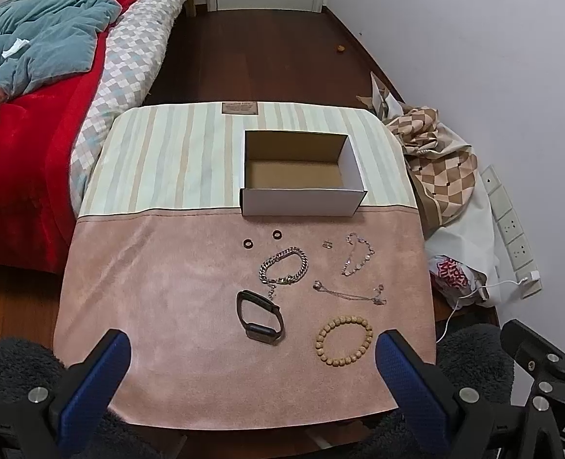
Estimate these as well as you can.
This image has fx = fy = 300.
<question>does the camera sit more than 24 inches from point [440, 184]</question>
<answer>yes</answer>
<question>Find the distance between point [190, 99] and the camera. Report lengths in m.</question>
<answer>1.274 metres</answer>
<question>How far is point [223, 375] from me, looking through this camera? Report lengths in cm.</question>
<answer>34.1 centimetres</answer>
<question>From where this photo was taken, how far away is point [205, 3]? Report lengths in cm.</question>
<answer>183.4 centimetres</answer>
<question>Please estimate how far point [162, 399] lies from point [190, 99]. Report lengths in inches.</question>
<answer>51.4 inches</answer>
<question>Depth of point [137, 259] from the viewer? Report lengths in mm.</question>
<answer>402 millimetres</answer>
